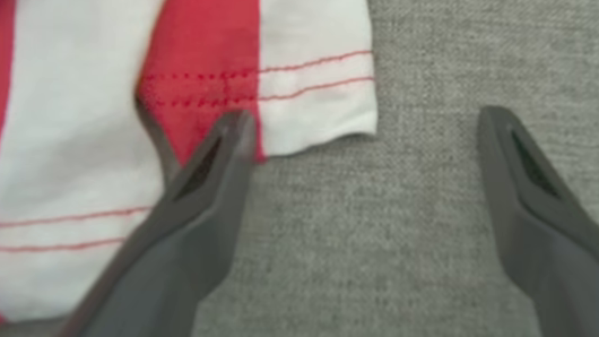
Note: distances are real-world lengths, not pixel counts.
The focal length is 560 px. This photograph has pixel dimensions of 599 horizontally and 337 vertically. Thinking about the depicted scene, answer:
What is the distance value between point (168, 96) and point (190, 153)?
13mm

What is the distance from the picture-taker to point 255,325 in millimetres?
100

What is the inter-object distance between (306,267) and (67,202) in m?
0.04

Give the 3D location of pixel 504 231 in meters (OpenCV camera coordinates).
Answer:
(0.031, 0.009, 0.085)

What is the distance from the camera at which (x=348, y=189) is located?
102mm

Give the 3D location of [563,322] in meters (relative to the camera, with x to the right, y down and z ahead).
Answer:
(0.033, 0.019, 0.071)

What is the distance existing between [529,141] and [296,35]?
4.5cm

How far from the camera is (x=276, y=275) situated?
0.331 ft

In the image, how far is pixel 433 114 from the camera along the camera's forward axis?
0.339 ft

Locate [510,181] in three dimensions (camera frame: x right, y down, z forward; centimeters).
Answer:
(3.2, 0.2, 8.4)

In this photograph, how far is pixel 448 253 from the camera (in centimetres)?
9.7

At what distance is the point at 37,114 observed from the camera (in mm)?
96

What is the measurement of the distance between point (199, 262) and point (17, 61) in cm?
5.1

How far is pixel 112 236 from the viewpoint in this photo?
0.10 meters

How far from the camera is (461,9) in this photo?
0.356 ft

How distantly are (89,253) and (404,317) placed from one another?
52 millimetres

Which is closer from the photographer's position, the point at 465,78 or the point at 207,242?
the point at 207,242

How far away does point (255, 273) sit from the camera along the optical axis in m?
0.10
